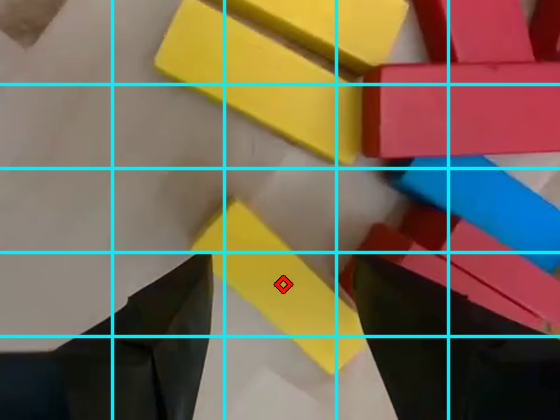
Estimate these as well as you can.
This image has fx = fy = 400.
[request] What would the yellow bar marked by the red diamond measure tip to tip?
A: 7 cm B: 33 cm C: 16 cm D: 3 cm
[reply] A
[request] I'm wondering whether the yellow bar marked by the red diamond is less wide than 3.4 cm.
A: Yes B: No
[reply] A
